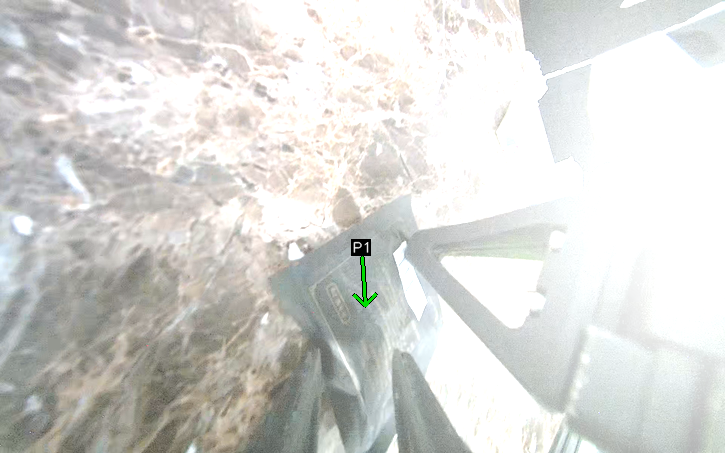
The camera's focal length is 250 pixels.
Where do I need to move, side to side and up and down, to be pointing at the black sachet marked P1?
Right by 0.004 m; up by 0.010 m.
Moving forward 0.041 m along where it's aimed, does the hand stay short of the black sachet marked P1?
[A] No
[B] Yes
A
